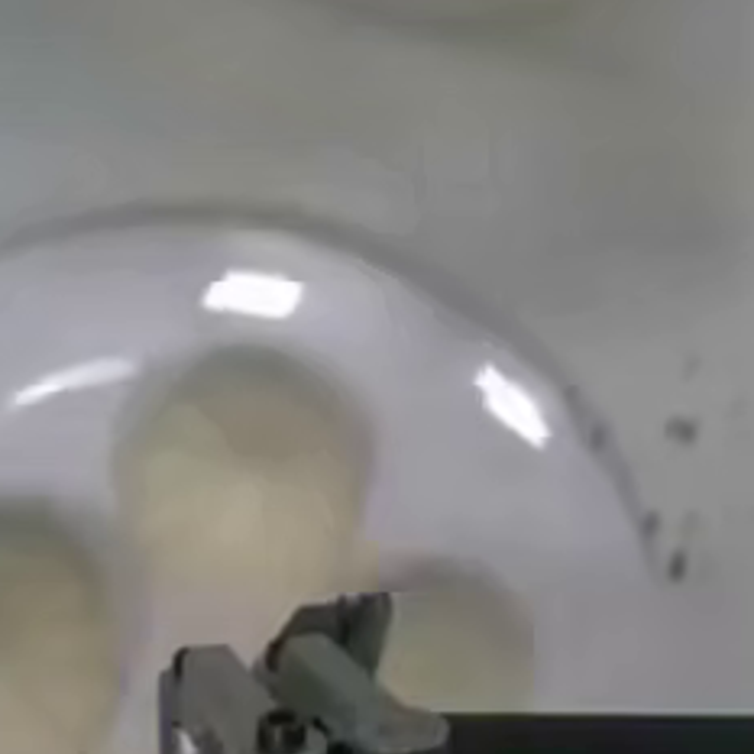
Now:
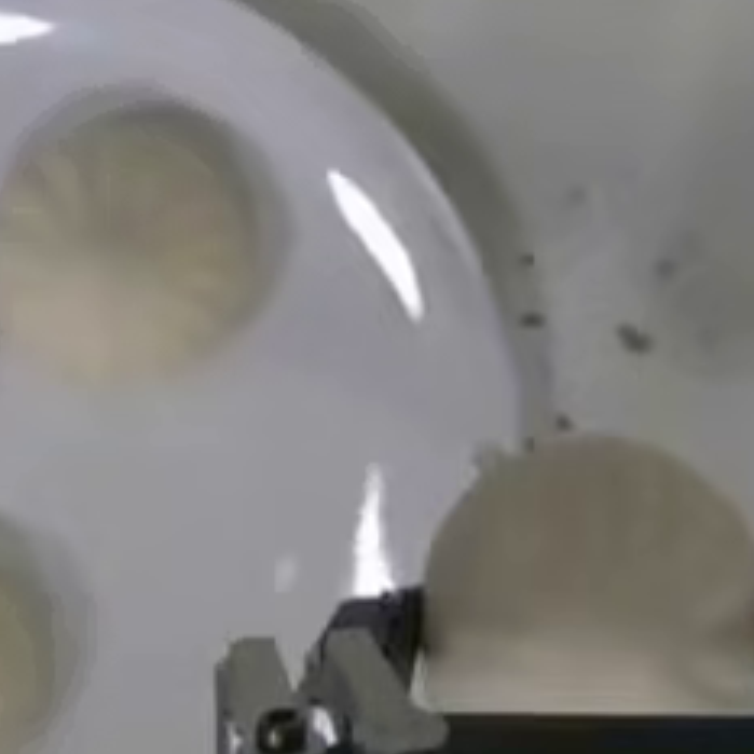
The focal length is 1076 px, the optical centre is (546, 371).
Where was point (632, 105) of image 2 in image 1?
[610, 229]
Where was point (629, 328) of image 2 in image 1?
[675, 421]
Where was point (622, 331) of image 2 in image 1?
[671, 426]
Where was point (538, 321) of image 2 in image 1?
[604, 434]
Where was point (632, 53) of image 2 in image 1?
[594, 188]
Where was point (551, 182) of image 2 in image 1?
[571, 313]
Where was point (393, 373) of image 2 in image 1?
[507, 517]
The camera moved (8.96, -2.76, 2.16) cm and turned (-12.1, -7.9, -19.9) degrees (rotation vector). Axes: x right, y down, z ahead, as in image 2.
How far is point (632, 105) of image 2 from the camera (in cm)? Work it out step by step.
Match in image 1: (610, 229)
Lens distortion: small
With the camera's turn undone = (610, 229) rotated by (12.1, 7.9, 19.9) degrees = (855, 46)
Disparity in x = 855 − 632 = 223 px
Pixels from centre = 855 − 546 = 309 px
Depth = (focal length × move right − pixels from centre × move ahead) ÷ disparity = (1076 × 8.96 − 309 × 2.16) ÷ 223 = (9640.96 − 667.44) ÷ 223 = 8973.52 ÷ 223 = 40.2 cm
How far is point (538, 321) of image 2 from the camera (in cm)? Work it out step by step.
Match in image 1: (604, 434)
Lens distortion: small
With the camera's turn undone = (604, 434) rotated by (12.1, 7.9, 19.9) degrees = (768, 252)
Disparity in x = 768 − 538 = 230 px
Pixels from centre = 768 − 546 = 222 px
Depth = (focal length × move right − pixels from centre × move ahead) ÷ disparity = (1076 × 8.96 − 222 × 2.16) ÷ 230 = (9640.96 − 479.52) ÷ 230 = 9161.44 ÷ 230 = 39.8 cm
